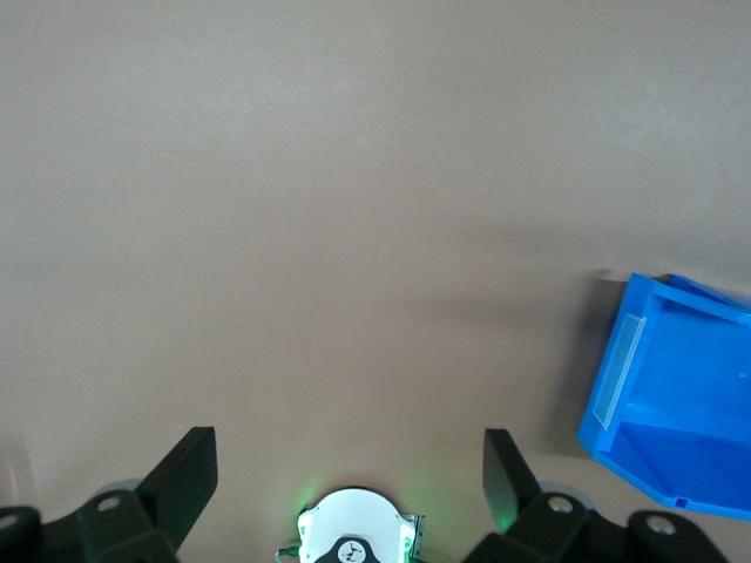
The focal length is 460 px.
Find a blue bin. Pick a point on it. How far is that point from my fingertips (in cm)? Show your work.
Where the fingertips would meet: at (350, 458), depth ≈ 16.4 cm
Blue bin: at (665, 422), depth ≈ 63.2 cm
Ahead = object depth - fingertip depth = 63.2 - 16.4 = 46.8 cm
Right of the fingertips ≈ 41.2 cm
Down from the fingertips ≈ 12.9 cm
Distance = sqrt(ahead^2 + right^2 + down^2) = sqrt(46.8^2 + 41.2^2 + 12.9^2) = 63.7 cm
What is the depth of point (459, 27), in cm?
52.1
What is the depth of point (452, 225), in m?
0.58
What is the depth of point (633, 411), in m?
0.63
